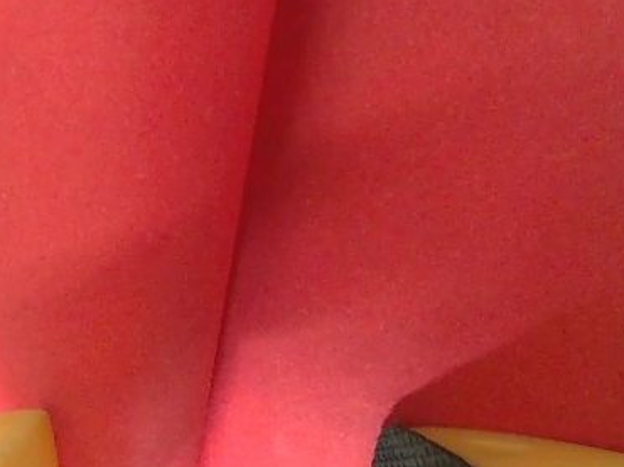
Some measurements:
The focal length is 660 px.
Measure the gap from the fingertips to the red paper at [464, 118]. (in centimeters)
5.6 cm
